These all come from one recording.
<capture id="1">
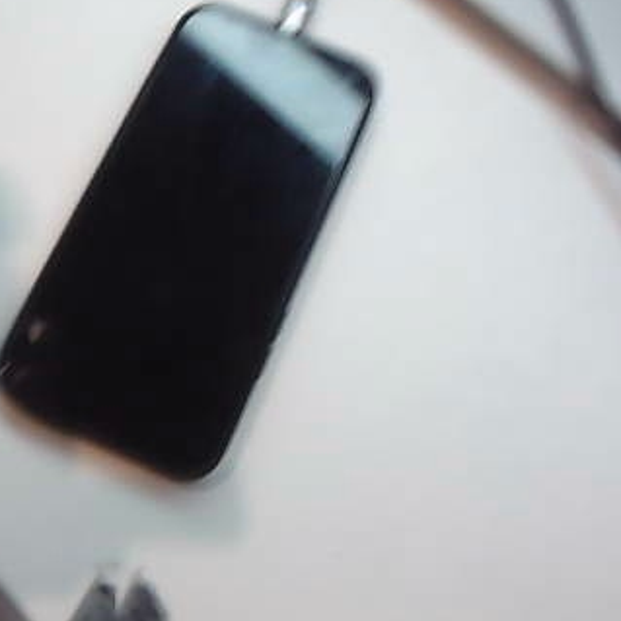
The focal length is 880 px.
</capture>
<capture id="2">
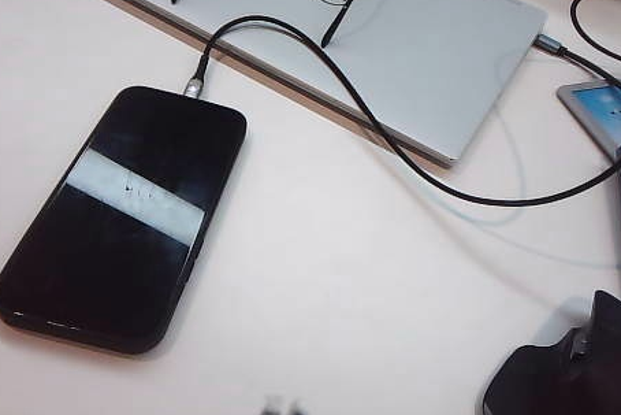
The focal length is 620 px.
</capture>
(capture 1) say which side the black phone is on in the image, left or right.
Left.

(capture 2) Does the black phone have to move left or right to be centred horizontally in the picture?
Right.

